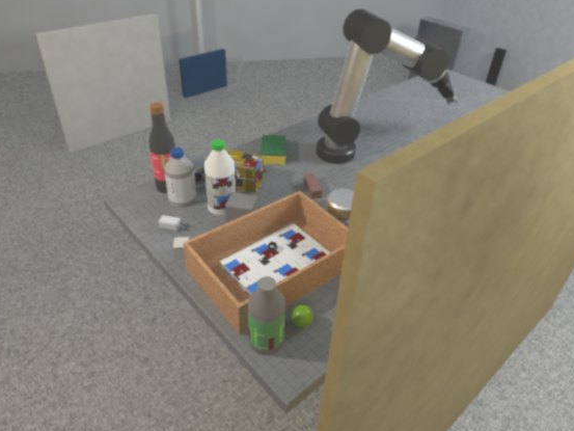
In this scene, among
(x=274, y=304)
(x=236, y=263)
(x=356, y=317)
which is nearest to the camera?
(x=356, y=317)

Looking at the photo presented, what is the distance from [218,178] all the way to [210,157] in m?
0.050

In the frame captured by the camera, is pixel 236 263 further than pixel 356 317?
Yes

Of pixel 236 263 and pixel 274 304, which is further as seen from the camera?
pixel 236 263

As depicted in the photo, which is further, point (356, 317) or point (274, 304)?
point (274, 304)

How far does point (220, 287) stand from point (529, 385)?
56.74 inches

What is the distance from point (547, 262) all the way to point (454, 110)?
0.606m

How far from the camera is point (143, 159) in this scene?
9.174 ft

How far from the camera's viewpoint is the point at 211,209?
1096 mm

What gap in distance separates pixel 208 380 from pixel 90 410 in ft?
1.307

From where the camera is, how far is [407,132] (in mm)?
1450

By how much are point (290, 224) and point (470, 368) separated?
0.649m

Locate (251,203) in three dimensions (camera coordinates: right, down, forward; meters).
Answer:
(-0.081, -0.029, 1.038)

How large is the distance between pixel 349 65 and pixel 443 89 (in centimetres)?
31.9

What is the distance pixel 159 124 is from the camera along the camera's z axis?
41.11 inches

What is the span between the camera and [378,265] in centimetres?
46.3

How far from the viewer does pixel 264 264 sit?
953mm

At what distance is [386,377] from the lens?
69.9 centimetres

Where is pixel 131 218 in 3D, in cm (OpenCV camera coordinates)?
(-36.7, 0.6, 107.4)

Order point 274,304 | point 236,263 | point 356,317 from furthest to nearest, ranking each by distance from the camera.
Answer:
point 236,263 > point 274,304 > point 356,317

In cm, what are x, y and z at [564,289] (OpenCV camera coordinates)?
(126.0, 33.2, 209.5)

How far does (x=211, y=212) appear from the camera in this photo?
3.616ft

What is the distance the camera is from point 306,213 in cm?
105.6
